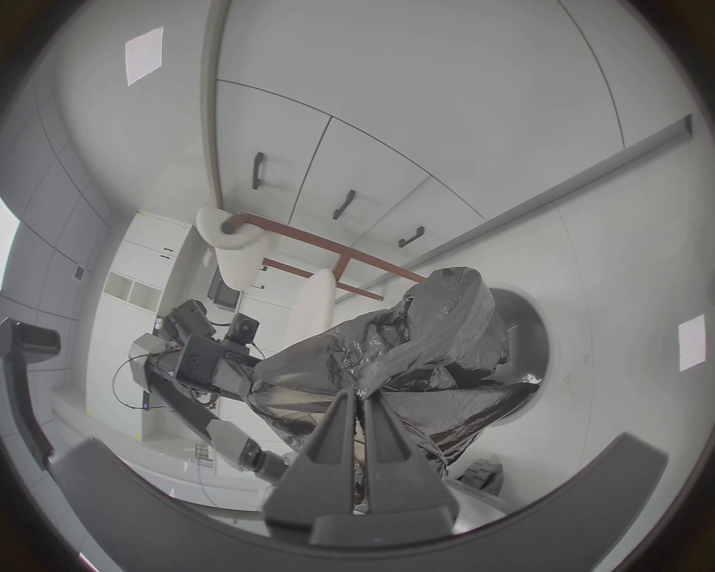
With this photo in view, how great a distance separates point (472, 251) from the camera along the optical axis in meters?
0.572

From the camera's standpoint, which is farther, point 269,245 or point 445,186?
point 269,245

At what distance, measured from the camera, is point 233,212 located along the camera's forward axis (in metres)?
0.519

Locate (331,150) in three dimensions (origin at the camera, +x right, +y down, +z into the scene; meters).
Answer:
(-0.046, -0.258, 0.318)

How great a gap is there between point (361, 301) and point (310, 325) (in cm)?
74.7

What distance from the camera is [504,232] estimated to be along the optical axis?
47.6 centimetres

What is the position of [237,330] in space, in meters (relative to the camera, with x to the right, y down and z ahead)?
(-0.132, 0.048, 0.189)

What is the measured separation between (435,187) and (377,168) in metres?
0.133

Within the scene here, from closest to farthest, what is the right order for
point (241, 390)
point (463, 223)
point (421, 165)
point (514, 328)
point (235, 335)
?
point (241, 390)
point (235, 335)
point (421, 165)
point (514, 328)
point (463, 223)

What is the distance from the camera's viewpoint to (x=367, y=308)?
1.106 metres

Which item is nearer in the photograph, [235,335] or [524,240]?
[235,335]

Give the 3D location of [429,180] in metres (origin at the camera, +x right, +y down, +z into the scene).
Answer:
(0.151, -0.220, 0.356)

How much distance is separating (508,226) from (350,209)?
46.6 centimetres

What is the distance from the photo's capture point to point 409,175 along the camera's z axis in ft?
1.154

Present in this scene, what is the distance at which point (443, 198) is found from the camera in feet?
1.293

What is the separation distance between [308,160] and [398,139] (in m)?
0.181

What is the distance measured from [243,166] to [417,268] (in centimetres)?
71.8

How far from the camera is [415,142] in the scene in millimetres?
281

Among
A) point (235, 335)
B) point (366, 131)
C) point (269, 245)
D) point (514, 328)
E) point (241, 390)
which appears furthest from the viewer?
point (269, 245)

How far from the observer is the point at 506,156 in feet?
0.840

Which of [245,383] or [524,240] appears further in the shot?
[524,240]

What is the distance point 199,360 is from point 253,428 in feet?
5.586

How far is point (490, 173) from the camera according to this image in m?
0.302
